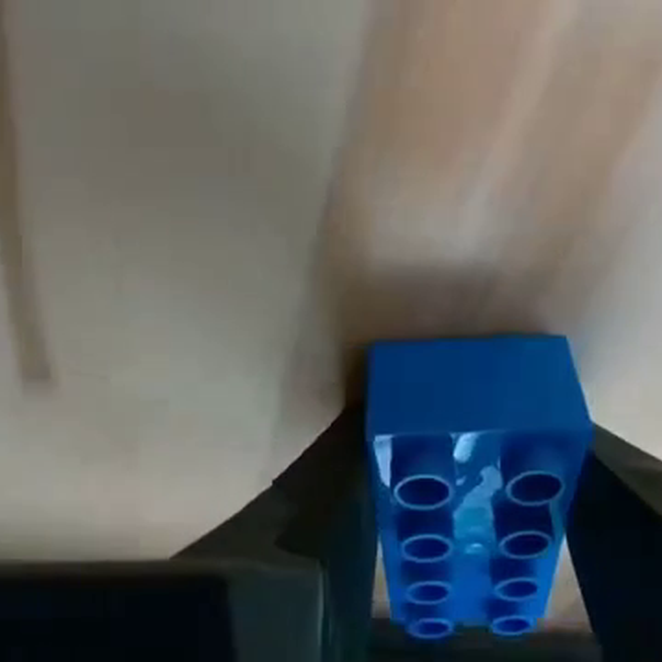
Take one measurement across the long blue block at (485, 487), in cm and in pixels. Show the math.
Actual span ≈ 3.0 cm
Endpoints: (376, 492), (577, 483)
Apparent span = √((577 - 376)² + (492 - 483)²) = 201 px
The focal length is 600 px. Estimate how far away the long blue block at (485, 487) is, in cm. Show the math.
Depth = focal length · actual span / apparent span = 600 · 3.0 / 201 = 9.0 cm
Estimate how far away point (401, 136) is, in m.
0.07
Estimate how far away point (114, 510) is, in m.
0.13
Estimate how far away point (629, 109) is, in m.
0.07
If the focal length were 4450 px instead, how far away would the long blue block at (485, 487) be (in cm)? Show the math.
Depth = focal length · actual span / apparent span = 4450 · 3.0 / 201 = 66.4 cm
